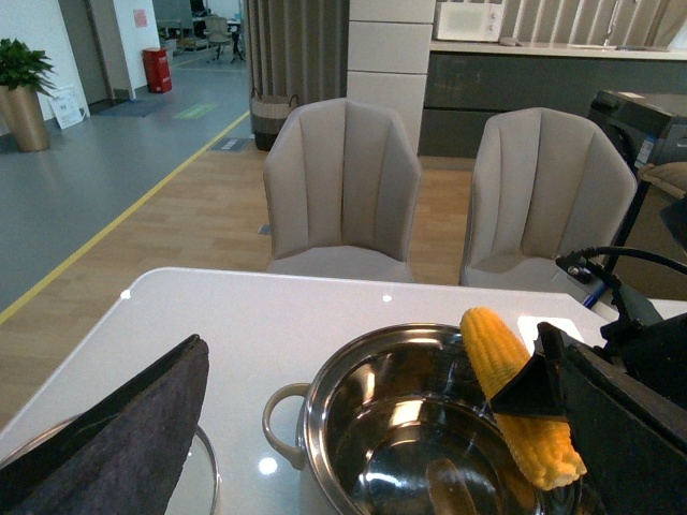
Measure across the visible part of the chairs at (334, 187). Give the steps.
Real size: about 47.2 cm
Edge pixels: (264, 182), (417, 193)
Size in pixels = sqrt((417 - 264)^2 + (193 - 182)^2) = 153 px
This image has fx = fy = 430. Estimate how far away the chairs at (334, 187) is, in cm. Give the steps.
Distance from the camera = focal length * real size / size in pixels = 430 * 47.2 / 153 = 132.7 cm
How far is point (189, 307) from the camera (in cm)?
72.4
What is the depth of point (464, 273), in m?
1.38
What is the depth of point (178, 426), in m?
0.09
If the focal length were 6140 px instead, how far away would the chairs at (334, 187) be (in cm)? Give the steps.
Distance from the camera = focal length * real size / size in pixels = 6140 * 47.2 / 153 = 1894.2 cm
